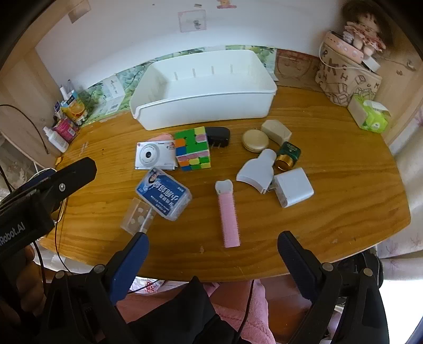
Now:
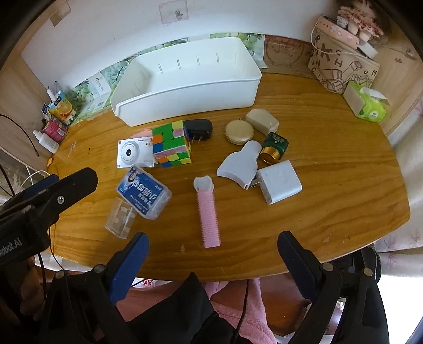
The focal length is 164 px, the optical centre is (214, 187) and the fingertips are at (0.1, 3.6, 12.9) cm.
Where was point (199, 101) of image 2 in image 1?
[217, 110]
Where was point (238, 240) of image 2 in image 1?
[256, 241]
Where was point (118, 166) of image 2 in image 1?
[136, 168]
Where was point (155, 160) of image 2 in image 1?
[175, 163]
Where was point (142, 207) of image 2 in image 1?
[164, 207]
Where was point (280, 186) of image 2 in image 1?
[295, 191]
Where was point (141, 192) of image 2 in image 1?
[162, 193]
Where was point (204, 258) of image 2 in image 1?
[222, 259]
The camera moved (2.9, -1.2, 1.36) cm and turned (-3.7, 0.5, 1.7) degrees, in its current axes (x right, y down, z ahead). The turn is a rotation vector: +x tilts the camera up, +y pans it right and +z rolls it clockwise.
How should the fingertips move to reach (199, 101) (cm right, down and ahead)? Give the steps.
Same point in image 1: (217, 110)
Lens distortion: too large to triangulate
Estimated depth ~ 28.1 cm
Right of the camera ~ -2.7 cm
Down from the camera ~ -16.4 cm
Offset = (right, down, depth) - fingertips = (-2.7, -16.4, 28.1) - (0.1, 3.6, 12.9) = (-2.8, -20.0, 15.2) cm
Between the fingers? no
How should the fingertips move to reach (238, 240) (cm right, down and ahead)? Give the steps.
Same point in image 1: (256, 241)
Lens distortion: too large to triangulate
Estimated depth ~ 23.2 cm
Right of the camera ~ 3.6 cm
Down from the camera ~ 8.0 cm
Offset = (right, down, depth) - fingertips = (3.6, 8.0, 23.2) - (0.1, 3.6, 12.9) = (3.5, 4.4, 10.3) cm
Between the fingers? no
